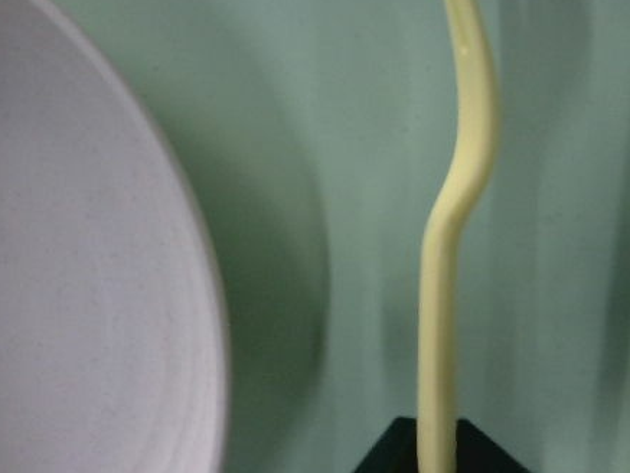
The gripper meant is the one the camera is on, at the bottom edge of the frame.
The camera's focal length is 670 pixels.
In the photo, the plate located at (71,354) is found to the left of the gripper.
